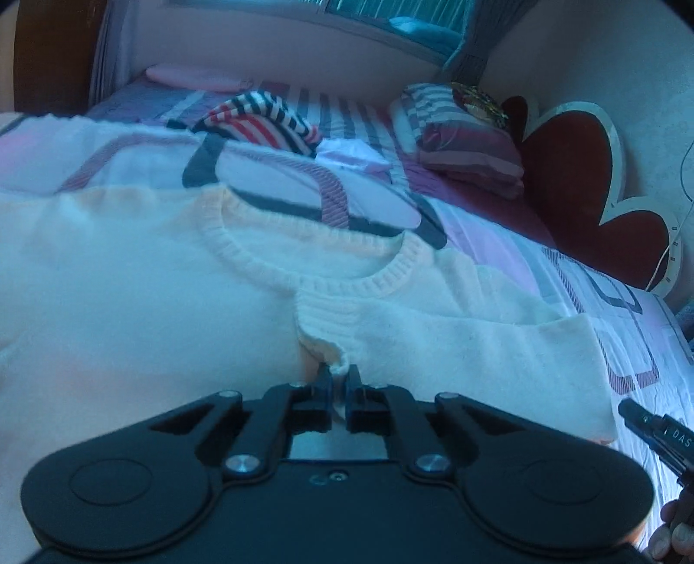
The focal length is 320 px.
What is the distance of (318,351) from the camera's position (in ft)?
0.55

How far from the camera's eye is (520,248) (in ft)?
1.21

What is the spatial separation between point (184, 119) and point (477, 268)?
105.2 cm

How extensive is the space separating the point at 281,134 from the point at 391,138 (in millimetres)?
755

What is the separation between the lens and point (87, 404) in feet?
0.36

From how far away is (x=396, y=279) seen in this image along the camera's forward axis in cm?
23.6

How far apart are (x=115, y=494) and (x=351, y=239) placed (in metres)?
0.23

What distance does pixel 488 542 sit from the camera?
37mm

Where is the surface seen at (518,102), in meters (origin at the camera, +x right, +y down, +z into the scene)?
(0.990, -1.070, 1.354)

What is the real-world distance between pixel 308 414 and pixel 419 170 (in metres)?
1.17

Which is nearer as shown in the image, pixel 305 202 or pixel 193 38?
pixel 305 202

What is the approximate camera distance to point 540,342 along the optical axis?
235 mm

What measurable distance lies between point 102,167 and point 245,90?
50.97 inches

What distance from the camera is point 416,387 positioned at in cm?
17.7

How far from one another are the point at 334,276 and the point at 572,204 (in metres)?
1.33

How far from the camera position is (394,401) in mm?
94

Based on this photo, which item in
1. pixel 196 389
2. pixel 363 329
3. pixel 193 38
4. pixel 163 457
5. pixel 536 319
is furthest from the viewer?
pixel 193 38

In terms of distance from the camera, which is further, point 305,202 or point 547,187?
point 547,187

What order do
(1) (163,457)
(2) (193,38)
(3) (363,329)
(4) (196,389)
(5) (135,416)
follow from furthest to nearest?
(2) (193,38), (3) (363,329), (4) (196,389), (5) (135,416), (1) (163,457)

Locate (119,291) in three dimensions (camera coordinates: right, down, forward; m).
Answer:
(-0.124, -0.002, 0.152)

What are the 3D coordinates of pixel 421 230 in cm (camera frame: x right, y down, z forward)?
(7.9, -6.2, 30.0)

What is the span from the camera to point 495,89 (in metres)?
1.43

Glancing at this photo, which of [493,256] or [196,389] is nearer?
[196,389]
